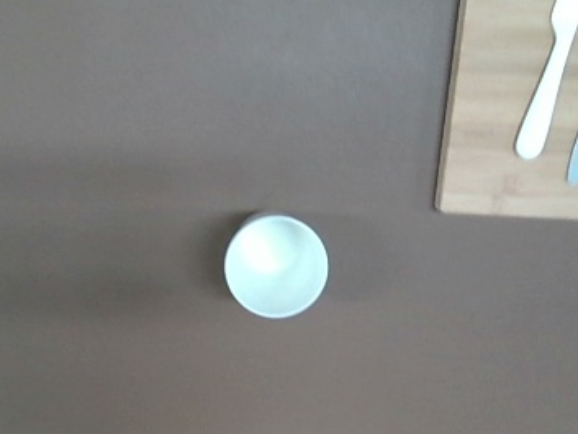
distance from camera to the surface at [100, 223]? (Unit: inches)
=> ~20.7 in.
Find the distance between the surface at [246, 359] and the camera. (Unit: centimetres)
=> ~55.9 cm.
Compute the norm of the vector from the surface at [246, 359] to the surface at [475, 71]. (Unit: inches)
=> ~12.1 in.
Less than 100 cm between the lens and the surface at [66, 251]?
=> Yep.
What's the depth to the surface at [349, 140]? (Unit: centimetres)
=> ~53.2 cm.
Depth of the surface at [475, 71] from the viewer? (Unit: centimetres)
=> ~52.4 cm.
